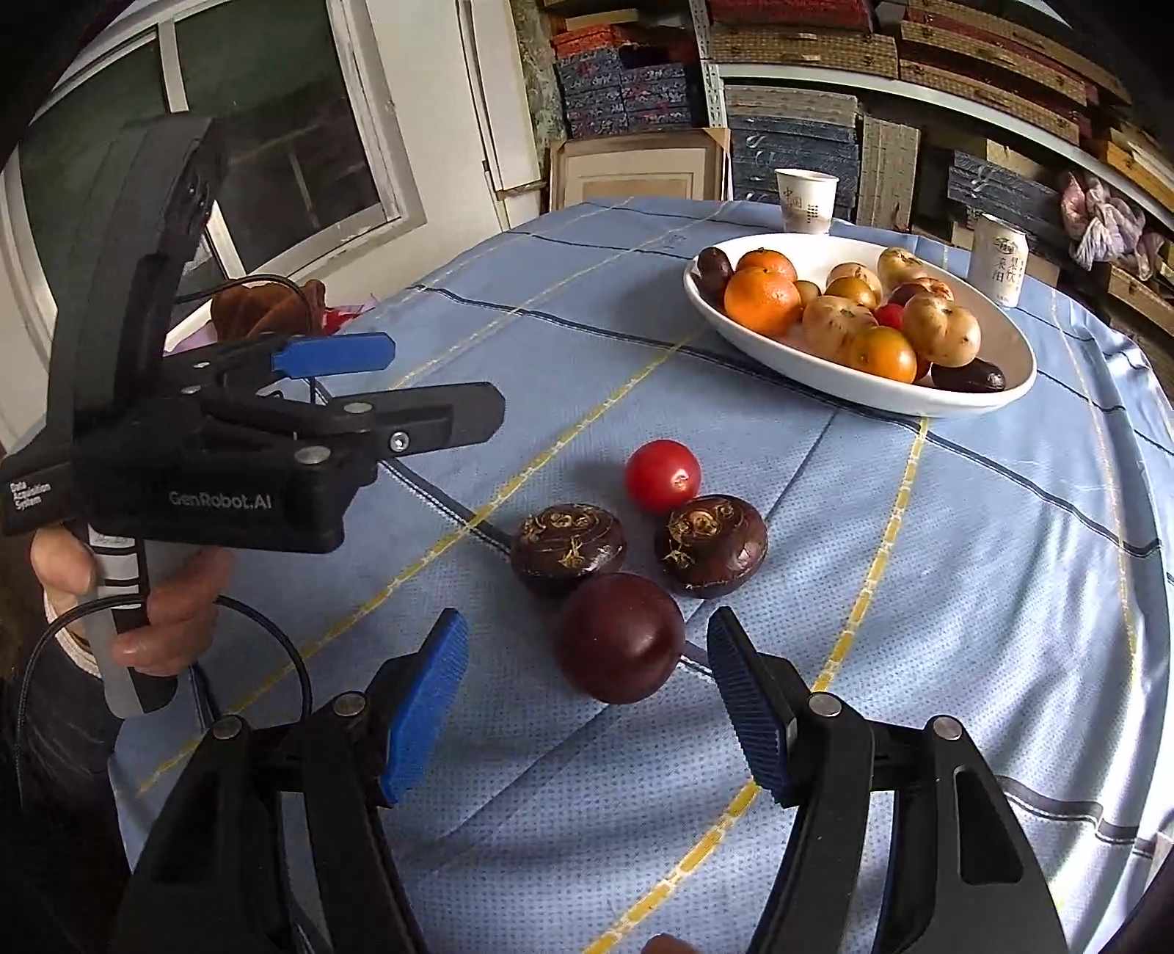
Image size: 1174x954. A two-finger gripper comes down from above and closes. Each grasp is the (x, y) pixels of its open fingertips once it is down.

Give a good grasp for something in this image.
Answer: [[613, 481], [785, 564]]

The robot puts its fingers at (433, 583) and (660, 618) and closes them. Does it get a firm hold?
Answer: No

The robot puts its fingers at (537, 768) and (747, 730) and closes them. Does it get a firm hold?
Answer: No

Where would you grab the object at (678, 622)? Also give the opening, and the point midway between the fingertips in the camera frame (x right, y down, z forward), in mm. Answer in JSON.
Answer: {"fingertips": [[526, 671], [715, 631]], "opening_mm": 62, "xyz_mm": [10, 48, 138]}

